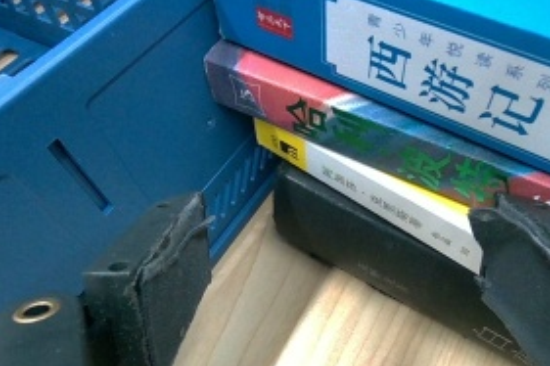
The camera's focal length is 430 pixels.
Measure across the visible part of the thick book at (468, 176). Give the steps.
True size ≈ 1.4 cm
Edge pixels: (458, 203), (481, 147)
Size in pixels = sqrt((481 - 458)^2 + (203 - 147)^2) = 61 px
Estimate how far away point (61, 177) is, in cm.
9.4
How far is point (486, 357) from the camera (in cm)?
13.9
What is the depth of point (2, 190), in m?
0.084
